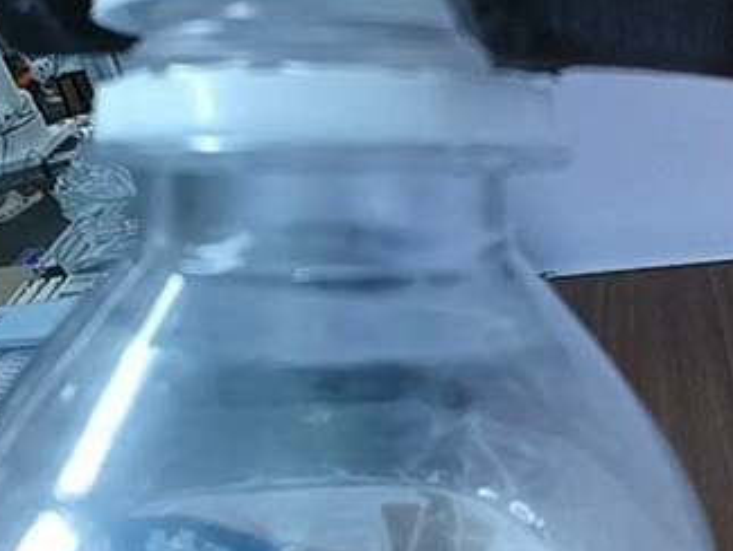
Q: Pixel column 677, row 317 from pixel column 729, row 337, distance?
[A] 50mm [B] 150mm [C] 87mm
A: A
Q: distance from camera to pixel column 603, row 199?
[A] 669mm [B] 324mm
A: A
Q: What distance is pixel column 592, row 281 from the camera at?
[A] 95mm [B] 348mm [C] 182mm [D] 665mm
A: D
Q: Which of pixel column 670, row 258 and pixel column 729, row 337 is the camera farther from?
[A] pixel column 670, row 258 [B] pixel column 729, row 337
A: A
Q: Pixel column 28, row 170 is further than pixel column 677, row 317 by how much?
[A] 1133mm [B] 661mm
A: B
